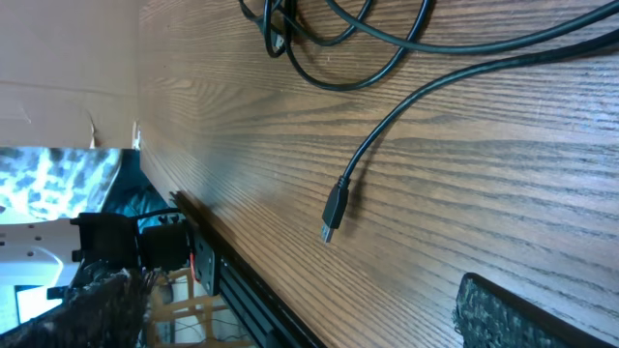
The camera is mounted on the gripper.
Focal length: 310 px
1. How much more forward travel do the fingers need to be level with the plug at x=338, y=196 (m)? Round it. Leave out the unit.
0.12
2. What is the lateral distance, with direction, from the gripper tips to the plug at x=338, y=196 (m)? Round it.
right: 0.02
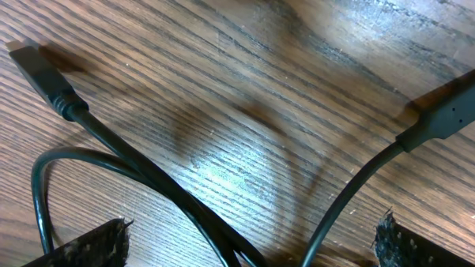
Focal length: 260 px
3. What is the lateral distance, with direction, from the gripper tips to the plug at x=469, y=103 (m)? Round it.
right: 0.07
